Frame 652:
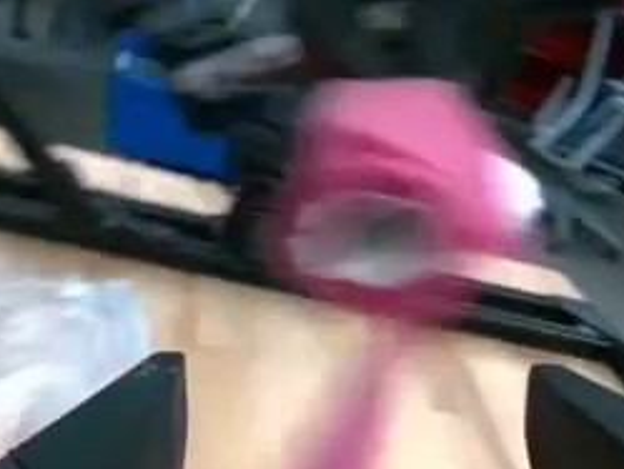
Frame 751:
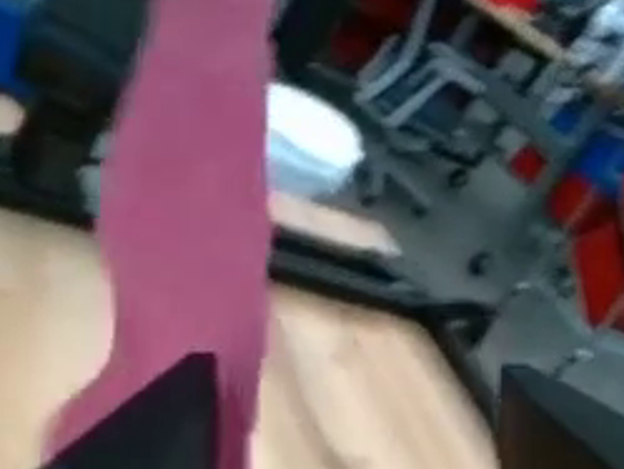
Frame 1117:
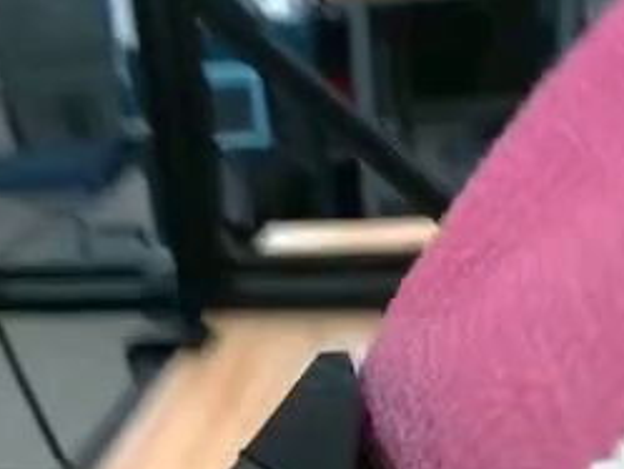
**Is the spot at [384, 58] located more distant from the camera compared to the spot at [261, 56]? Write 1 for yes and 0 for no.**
1

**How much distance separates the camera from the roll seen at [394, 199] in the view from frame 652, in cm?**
~17.4 centimetres

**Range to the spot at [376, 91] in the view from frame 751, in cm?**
~357.7 centimetres

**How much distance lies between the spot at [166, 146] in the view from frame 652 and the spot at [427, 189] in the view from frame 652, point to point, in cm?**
~187.7 centimetres

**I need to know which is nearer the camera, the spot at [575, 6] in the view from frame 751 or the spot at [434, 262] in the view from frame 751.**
the spot at [434, 262] in the view from frame 751

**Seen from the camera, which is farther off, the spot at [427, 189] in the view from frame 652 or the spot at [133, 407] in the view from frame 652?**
the spot at [427, 189] in the view from frame 652

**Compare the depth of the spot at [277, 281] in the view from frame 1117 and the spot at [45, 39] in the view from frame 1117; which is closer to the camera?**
the spot at [277, 281] in the view from frame 1117

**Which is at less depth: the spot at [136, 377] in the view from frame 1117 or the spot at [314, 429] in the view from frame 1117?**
the spot at [314, 429] in the view from frame 1117

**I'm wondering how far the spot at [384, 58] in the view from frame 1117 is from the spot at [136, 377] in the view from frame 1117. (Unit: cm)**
~212.3 centimetres

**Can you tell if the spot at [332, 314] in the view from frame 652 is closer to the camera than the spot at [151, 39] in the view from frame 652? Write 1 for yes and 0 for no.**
0

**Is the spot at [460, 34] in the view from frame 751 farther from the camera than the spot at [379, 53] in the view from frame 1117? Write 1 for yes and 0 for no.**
1

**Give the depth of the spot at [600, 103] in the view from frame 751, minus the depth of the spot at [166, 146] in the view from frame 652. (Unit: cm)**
127.9 centimetres

